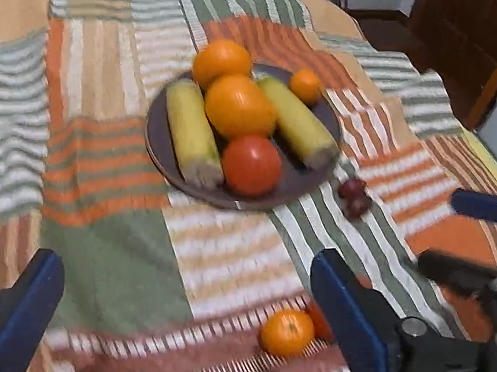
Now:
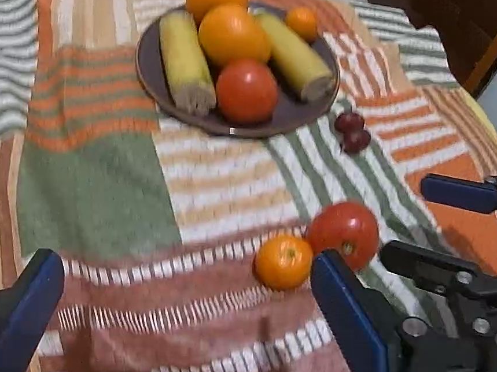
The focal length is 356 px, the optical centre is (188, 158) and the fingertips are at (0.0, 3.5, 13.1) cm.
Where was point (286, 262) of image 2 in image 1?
[288, 335]
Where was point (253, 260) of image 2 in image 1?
[258, 333]
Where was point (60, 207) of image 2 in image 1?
[78, 284]
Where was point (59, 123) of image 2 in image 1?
[73, 197]
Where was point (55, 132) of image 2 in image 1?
[70, 207]
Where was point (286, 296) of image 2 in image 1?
[288, 363]
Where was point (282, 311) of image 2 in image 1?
out of view
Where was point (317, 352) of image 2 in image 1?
out of view
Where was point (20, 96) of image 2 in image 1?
[34, 169]
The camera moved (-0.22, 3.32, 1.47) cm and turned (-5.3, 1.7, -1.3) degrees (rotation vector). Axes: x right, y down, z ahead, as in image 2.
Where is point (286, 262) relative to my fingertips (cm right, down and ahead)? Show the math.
Match in image 1: (288, 335)
Lens distortion: too large to triangulate
Depth ≈ 19.1 cm
Right of the camera ≈ 5.6 cm
Down from the camera ≈ 5.9 cm
Offset = (right, down, depth) - fingertips = (5.6, 5.9, 19.1) - (0.0, 3.5, 13.1) = (5.6, 2.4, 6.0) cm
Would closing now pinch that exact spot? no
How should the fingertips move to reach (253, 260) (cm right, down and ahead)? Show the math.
Match in image 1: (258, 333)
Lens distortion: too large to triangulate
Depth ≈ 21.0 cm
Right of the camera ≈ 4.0 cm
Down from the camera ≈ 6.3 cm
Offset = (right, down, depth) - fingertips = (4.0, 6.3, 21.0) - (0.0, 3.5, 13.1) = (4.0, 2.8, 7.9) cm
Would closing now pinch that exact spot? no
